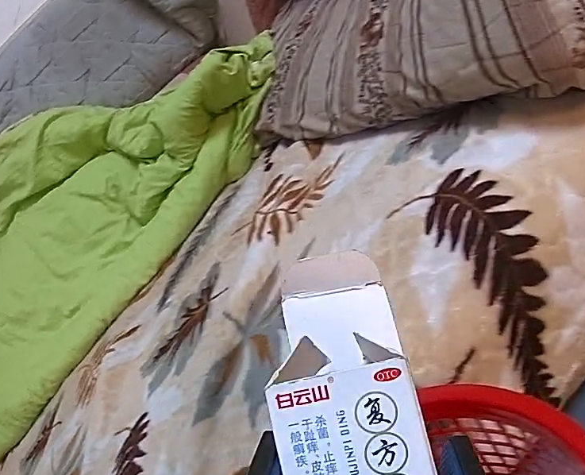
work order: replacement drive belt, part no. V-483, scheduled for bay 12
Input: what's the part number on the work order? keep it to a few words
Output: part no. V-483
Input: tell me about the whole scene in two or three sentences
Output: a small white box with chinese writing is held up with its top flap open, in front of what looks like a bed covered in a beige blanket with a leaf pattern. a bright green quilt is crumpled on the left and a striped pillow lies at the top. part of a red plastic basket shows at the bottom right.
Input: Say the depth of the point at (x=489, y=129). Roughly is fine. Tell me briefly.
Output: The distance from the camera to the point at (x=489, y=129) is 37 centimeters.
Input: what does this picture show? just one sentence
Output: an open medicine-style box held in front of a leaf-patterned blanket, with a green quilt, a striped pillow and part of a plastic basket around it.
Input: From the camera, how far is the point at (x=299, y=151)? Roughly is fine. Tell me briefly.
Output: The camera is separated from the point at (x=299, y=151) by 63 centimeters.
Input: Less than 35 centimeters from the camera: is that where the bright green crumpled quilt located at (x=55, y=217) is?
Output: no
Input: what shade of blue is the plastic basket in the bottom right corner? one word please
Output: red
